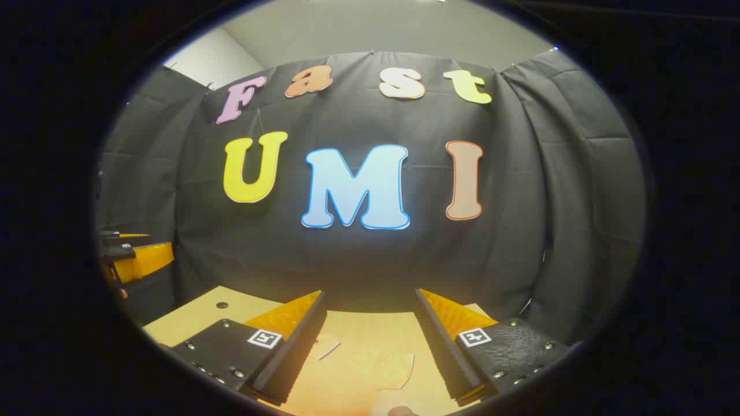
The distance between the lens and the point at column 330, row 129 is 23.8 inches.
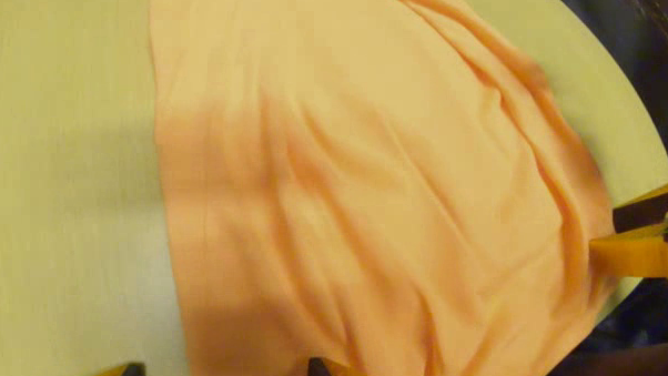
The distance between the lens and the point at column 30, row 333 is 3.5 inches.
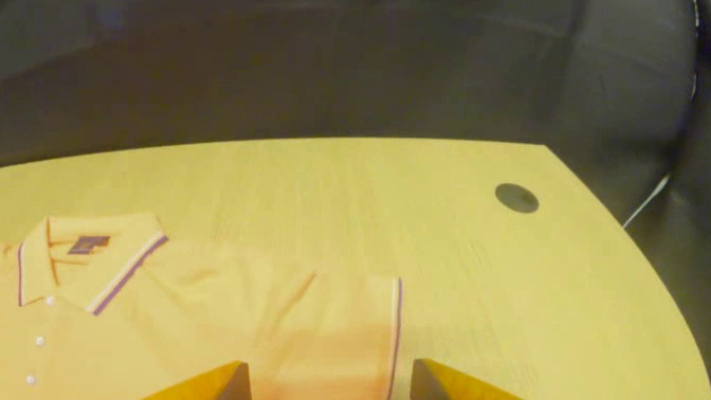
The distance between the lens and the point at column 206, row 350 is 7.1 inches.
